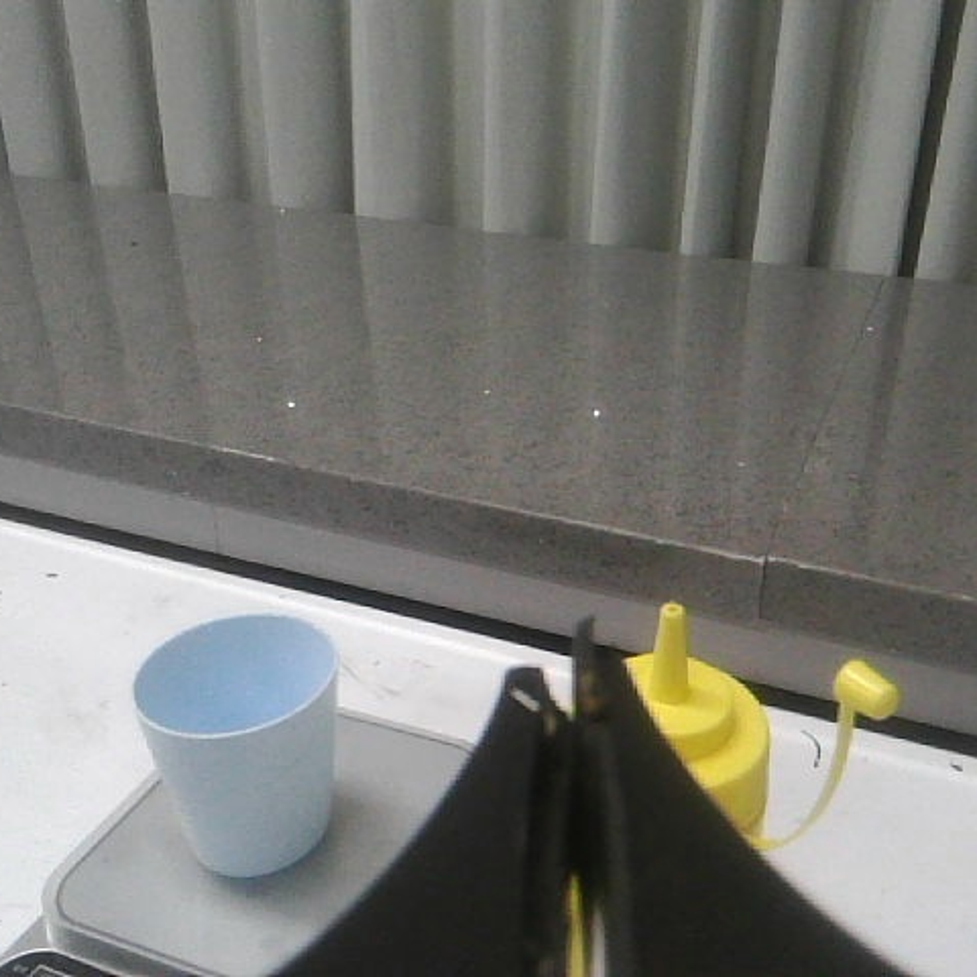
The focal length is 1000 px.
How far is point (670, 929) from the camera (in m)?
0.065
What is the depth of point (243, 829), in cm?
38.0
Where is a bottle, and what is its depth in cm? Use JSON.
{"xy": [703, 739], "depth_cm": 28.2}
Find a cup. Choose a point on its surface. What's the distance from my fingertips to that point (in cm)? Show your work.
Where the fingertips would meet: pixel (575, 740), depth ~ 11.7 cm
Cup: pixel (241, 739), depth ~ 35.5 cm
Forward = object depth - fingertip depth = 35.5 - 11.7 = 23.8 cm
Right of the fingertips ~ -11.1 cm
Down from the fingertips ~ 6.5 cm
Straight-line distance = sqrt(forward**2 + right**2 + down**2) = sqrt(23.8**2 + (-11.1)**2 + 6.5**2) = 27.1 cm
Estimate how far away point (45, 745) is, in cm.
52.3
